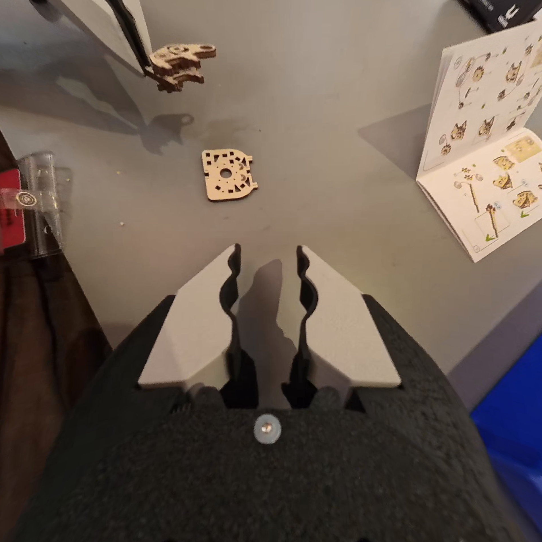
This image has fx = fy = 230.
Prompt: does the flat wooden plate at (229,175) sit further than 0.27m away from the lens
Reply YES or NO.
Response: NO.

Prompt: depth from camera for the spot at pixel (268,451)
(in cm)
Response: The camera is 4.6cm from the spot at pixel (268,451).

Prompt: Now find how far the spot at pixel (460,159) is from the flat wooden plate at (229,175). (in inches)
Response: My estimate is 8.8in.

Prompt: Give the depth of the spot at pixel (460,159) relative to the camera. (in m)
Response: It's roughly 0.223m from the lens.

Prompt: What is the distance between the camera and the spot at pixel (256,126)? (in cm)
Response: It's 20.2cm away.

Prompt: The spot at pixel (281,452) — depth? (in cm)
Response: Estimated at 4.6cm.

